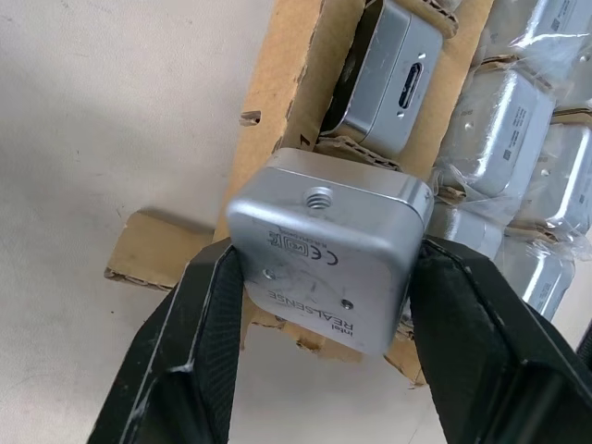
### Work out how far pixel [450, 129] is from the camera's viewpoint.
1: 11.7 centimeters 2: 17.9 centimeters
1

### What depth does the camera see the tray at [296, 103] at?
1: 5.2 centimeters 2: 18.4 centimeters 3: 2.7 centimeters 4: 9.7 centimeters
4

### How far away does pixel [495, 67] sit from the point where this was shot?
1: 44.3 centimeters 2: 11.4 centimeters 3: 22.5 centimeters 4: 5.8 centimeters
2

### Let me know the depth of pixel [564, 131].
1: 13.2 centimeters 2: 6.3 centimeters 3: 3.0 centimeters 4: 28.1 centimeters
1

### How far away does pixel [538, 201] sit from the point where this was shot?
1: 8.8 centimeters 2: 5.8 centimeters 3: 13.3 centimeters 4: 3.8 centimeters
3

